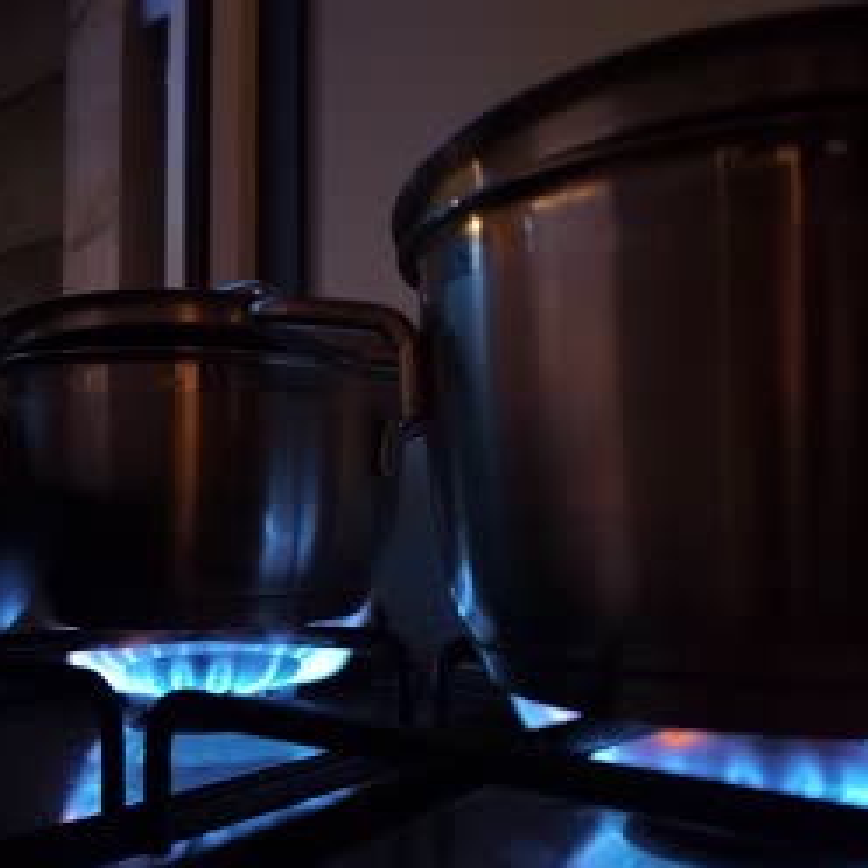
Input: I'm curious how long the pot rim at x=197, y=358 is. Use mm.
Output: 176
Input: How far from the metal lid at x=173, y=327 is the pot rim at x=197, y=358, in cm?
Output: 1.8
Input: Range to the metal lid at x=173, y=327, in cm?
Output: 51.9
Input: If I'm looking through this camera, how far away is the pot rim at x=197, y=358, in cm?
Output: 52.8
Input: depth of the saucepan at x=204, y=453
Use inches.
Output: 20.9
